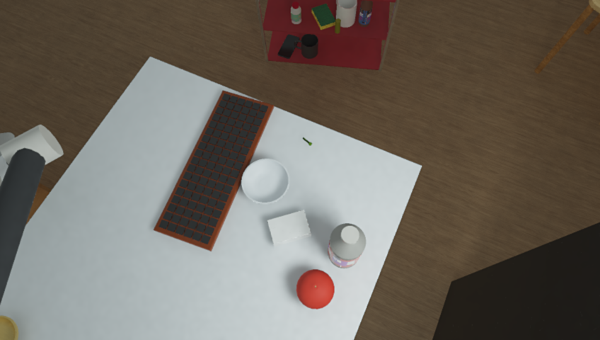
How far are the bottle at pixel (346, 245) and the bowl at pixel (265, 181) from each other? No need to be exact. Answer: 0.26 m
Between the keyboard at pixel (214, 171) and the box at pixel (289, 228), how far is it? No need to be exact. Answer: 0.21 m
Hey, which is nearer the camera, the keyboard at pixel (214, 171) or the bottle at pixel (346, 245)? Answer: the bottle
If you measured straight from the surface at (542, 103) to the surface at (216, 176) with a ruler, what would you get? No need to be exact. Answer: 1.74 m
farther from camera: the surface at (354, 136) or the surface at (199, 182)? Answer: the surface at (354, 136)
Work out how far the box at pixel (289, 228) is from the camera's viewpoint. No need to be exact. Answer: 0.82 m
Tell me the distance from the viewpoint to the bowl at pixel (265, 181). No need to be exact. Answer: 0.88 m
